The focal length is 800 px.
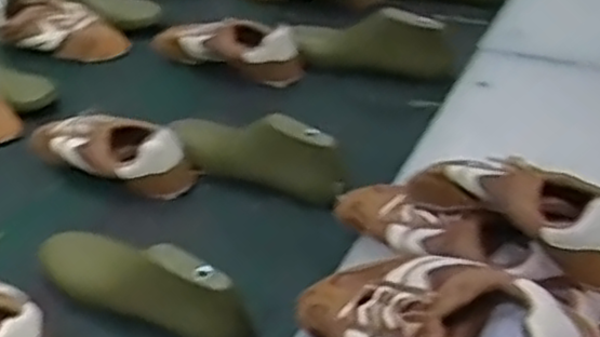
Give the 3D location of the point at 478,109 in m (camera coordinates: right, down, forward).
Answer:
(0.245, -0.081, 1.117)

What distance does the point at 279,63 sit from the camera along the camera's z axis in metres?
1.191

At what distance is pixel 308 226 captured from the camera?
0.910m

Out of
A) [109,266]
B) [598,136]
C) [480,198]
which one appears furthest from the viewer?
[598,136]

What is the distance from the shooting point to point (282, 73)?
1.206 metres

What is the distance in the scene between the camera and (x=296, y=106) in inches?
49.13

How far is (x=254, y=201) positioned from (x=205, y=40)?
34.3 cm

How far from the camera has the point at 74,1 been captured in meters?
1.388

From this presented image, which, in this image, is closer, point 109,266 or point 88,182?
point 109,266

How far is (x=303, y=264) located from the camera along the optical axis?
0.888 meters

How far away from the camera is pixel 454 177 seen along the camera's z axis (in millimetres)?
738

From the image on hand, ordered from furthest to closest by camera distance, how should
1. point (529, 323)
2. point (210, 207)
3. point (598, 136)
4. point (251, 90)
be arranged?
point (251, 90) → point (598, 136) → point (210, 207) → point (529, 323)

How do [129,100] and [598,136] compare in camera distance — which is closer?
[598,136]

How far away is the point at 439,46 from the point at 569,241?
1.687ft

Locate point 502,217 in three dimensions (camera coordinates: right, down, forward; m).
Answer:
(0.183, 0.044, 0.736)

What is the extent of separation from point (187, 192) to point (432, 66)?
0.399 meters

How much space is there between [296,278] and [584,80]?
50.3 cm

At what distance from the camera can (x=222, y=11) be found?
1.545 metres

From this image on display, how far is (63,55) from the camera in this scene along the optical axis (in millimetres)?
1293

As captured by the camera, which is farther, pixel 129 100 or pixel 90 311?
pixel 129 100

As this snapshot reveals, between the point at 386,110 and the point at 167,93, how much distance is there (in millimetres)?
364

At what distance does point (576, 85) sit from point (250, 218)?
0.503m

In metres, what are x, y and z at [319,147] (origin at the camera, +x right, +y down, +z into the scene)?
(0.022, -0.024, 0.928)
